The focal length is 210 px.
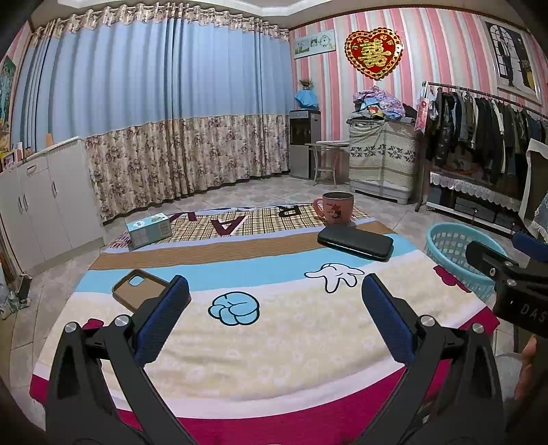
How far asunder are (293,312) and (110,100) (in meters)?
2.488

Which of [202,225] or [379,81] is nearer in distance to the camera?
[202,225]

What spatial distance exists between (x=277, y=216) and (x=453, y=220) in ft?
6.617

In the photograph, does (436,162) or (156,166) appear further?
(156,166)

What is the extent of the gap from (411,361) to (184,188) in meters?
2.628

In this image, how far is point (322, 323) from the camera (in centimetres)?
24.0

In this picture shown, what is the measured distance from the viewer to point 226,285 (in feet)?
1.049

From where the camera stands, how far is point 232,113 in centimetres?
251.4

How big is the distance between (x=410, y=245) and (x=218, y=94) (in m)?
2.685

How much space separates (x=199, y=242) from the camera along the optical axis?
45.1cm

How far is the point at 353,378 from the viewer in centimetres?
16.0

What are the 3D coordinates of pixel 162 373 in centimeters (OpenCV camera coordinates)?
(-12.3, 17.3, 16.3)

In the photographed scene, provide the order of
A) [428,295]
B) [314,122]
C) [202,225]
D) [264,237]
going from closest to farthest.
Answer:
1. [428,295]
2. [264,237]
3. [202,225]
4. [314,122]

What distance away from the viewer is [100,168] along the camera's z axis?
5.232 feet

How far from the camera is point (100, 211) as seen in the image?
1674mm

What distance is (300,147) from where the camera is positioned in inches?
117.20

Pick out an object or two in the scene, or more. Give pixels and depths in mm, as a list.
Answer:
- black wallet (355, 242): 397 mm
- pink mug (334, 208): 481 mm
- brown phone case (137, 289): 292 mm
- cartoon-print cloth (274, 342): 216 mm
- small teal box (148, 230): 438 mm

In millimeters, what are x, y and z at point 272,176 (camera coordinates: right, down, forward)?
(-13, -650, 3267)
